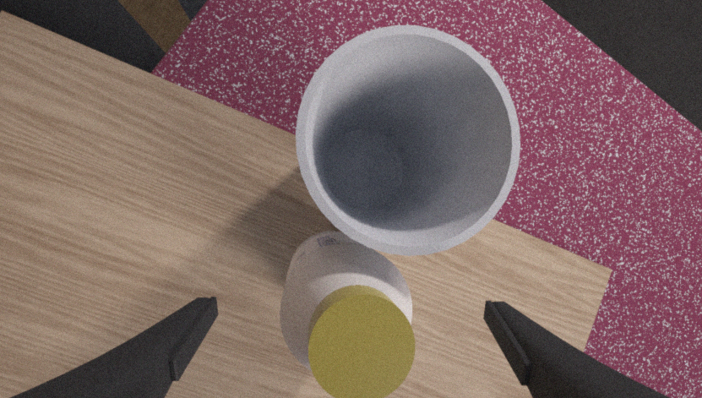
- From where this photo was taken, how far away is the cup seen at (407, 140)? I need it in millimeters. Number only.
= 204
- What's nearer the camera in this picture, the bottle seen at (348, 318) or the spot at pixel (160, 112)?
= bottle seen at (348, 318)
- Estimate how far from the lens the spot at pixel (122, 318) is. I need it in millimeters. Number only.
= 205
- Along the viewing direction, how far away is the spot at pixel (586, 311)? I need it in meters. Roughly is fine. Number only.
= 0.24
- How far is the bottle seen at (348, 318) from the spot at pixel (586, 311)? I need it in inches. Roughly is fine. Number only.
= 8
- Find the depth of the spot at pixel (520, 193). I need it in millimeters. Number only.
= 238
